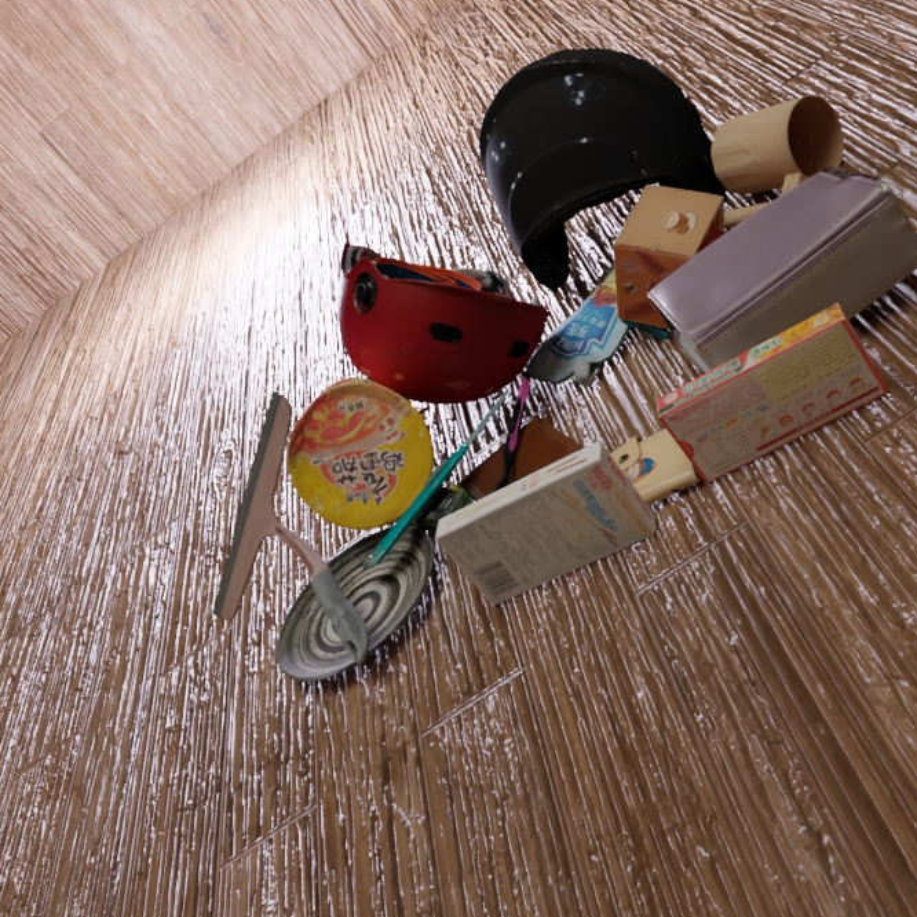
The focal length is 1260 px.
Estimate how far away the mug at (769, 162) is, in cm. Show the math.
Edges: (719, 180), (837, 112)
Physical size: about 13.4 cm
Apparent size = sqrt((837 - 719)^2 + (180 - 112)^2) = 136 px
Distance = focal length * physical size / apparent size = 1260 * 13.4 / 136 = 124.1 cm
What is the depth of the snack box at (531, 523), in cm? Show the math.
Edges: (461, 570), (632, 484)
Physical size: about 15.2 cm
Apparent size = sqrt((632 - 461)^2 + (570 - 484)^2) = 191 px
Distance = focal length * physical size / apparent size = 1260 * 15.2 / 191 = 100.3 cm
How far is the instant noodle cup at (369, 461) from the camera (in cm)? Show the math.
Edges: (361, 377), (361, 528)
Physical size: about 14.7 cm
Apparent size = 528 - 377 = 151 px
Distance = focal length * physical size / apparent size = 1260 * 14.7 / 151 = 122.7 cm
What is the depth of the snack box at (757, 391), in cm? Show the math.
Edges: (678, 444), (863, 345)
Physical size: about 15.8 cm
Apparent size = sqrt((863 - 678)^2 + (444 - 345)^2) = 210 px
Distance = focal length * physical size / apparent size = 1260 * 15.8 / 210 = 94.8 cm
